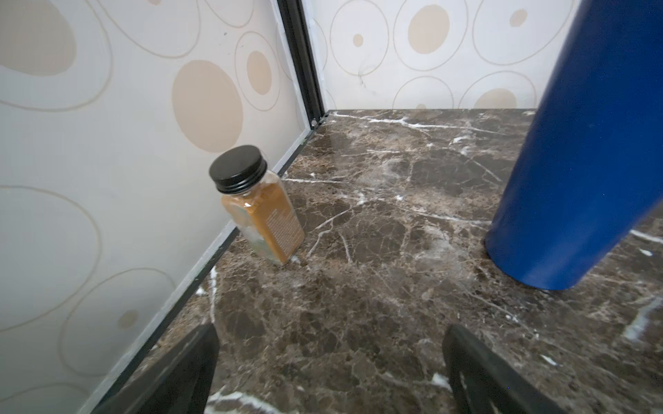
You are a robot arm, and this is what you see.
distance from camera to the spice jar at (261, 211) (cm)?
approximately 19.2cm
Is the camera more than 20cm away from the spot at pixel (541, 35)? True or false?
true
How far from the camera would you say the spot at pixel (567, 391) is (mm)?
approximately 136mm
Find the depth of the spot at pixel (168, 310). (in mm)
approximately 284mm
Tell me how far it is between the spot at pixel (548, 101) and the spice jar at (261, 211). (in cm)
approximately 19.6cm
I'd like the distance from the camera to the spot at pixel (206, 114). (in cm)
approximately 30.3cm
